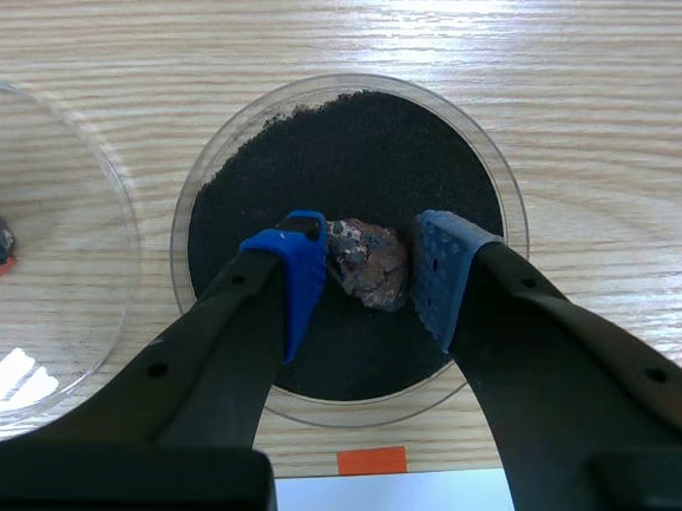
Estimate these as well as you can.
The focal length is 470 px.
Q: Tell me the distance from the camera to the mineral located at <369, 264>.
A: It's about 5.5 in away.
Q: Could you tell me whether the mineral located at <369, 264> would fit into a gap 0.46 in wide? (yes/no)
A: no
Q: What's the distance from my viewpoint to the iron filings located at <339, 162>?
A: It's 4.9 in away.
